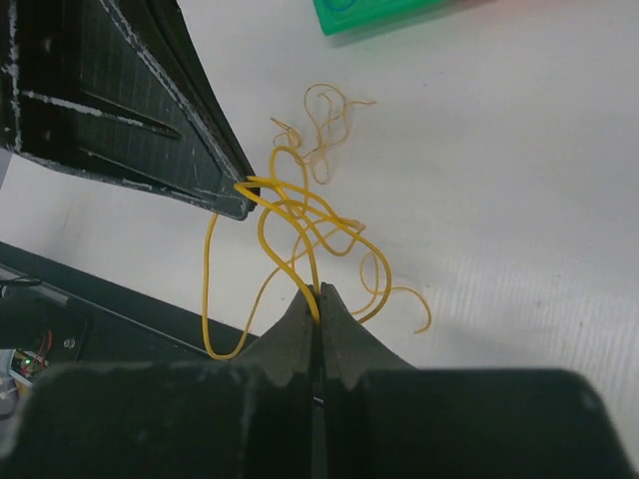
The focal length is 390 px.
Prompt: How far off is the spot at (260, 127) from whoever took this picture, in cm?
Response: 41.8 centimeters

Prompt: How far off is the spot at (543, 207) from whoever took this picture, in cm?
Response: 28.8 centimeters

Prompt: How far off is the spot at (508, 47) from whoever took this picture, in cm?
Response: 32.2 centimeters

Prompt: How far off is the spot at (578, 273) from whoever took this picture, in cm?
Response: 27.1 centimeters

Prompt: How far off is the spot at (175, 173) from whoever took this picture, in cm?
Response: 14.0 centimeters

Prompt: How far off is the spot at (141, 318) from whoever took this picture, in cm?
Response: 44.2 centimeters

